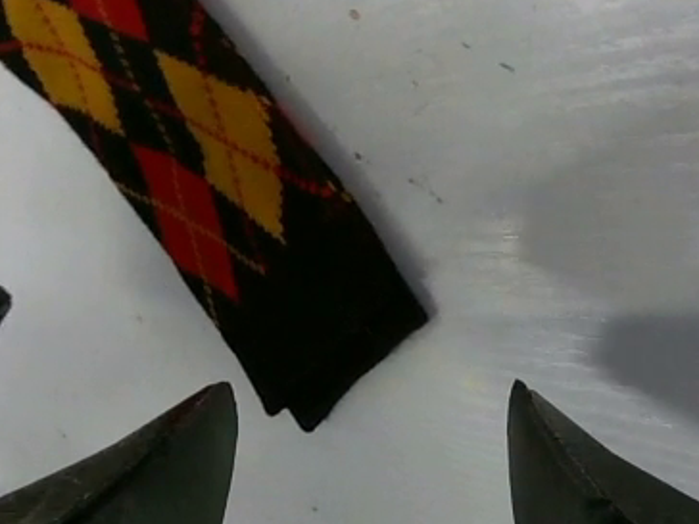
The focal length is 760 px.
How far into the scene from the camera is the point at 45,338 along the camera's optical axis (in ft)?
1.222

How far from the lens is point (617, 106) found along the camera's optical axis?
134mm

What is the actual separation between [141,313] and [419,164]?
0.160m

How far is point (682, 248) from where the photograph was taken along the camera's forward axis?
0.133 meters

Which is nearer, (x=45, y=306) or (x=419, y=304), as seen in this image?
(x=419, y=304)

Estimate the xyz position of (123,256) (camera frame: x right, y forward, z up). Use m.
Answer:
(-0.083, 0.285, 0.002)

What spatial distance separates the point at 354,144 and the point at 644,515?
12.1 cm

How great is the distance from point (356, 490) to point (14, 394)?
28.7 cm

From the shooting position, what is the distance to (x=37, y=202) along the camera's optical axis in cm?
32.2

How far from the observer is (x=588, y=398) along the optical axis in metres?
0.158

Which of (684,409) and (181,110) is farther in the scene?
(181,110)

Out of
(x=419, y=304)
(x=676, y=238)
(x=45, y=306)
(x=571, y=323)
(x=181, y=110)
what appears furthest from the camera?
(x=45, y=306)

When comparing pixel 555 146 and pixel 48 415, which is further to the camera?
pixel 48 415

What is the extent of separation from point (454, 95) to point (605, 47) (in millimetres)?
35

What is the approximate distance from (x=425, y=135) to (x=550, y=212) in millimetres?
33

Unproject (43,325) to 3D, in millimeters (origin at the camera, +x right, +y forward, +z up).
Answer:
(-146, 368, -31)

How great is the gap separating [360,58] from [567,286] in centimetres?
6.9

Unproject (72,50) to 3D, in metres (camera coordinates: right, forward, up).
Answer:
(-0.082, 0.234, 0.063)

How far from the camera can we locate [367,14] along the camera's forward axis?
0.167 m

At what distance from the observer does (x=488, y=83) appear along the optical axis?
0.496 feet

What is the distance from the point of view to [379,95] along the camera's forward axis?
0.565 ft

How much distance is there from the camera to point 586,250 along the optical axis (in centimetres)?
14.7

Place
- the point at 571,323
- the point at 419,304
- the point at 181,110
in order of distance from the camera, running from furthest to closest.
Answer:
the point at 181,110
the point at 419,304
the point at 571,323
